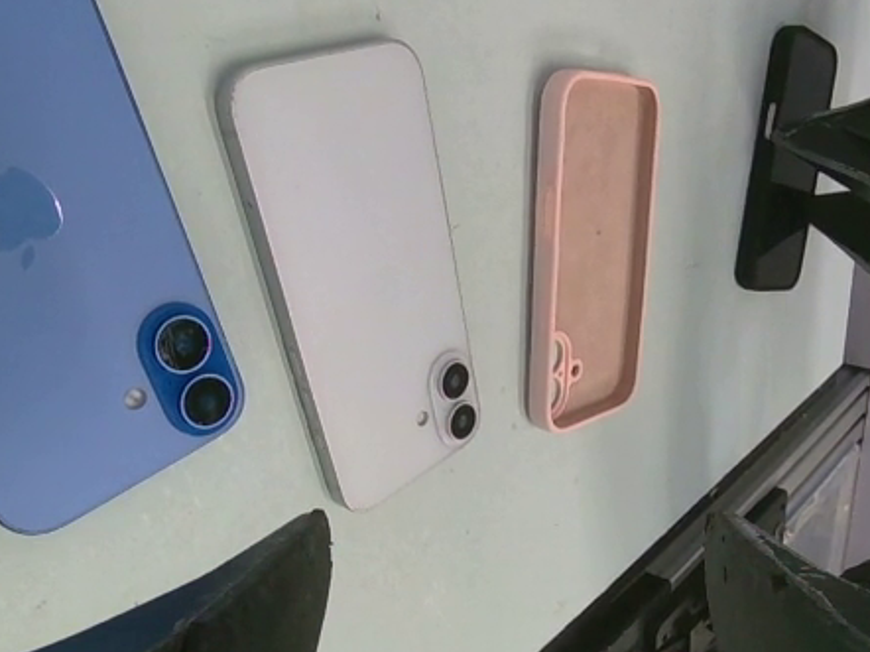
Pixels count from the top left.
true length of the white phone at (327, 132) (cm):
14.4
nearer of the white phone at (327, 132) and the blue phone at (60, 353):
blue phone
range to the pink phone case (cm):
32.2
